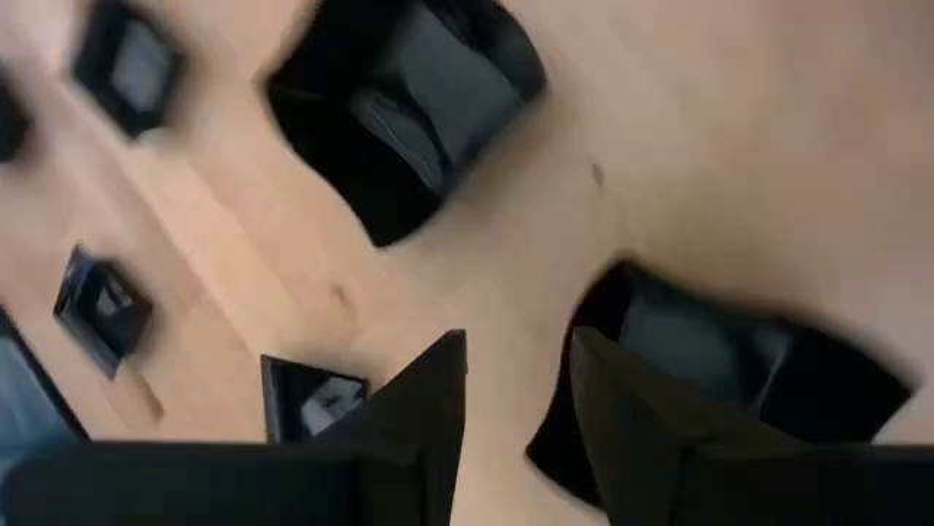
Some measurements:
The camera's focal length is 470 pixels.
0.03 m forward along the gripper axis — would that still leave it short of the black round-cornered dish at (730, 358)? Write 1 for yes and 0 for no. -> 1
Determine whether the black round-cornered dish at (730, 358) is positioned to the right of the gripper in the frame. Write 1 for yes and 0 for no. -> 1
